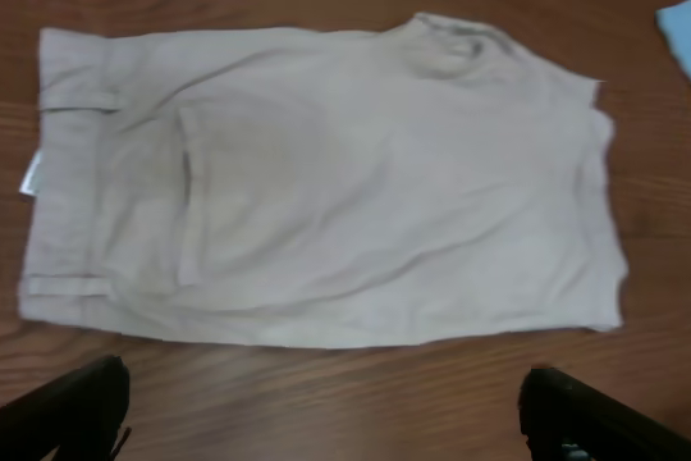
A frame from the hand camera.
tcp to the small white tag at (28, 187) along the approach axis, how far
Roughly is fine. ~0.21 m
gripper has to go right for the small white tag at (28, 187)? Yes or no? No
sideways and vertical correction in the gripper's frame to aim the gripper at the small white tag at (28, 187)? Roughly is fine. Left: 0.22 m, down: 0.03 m
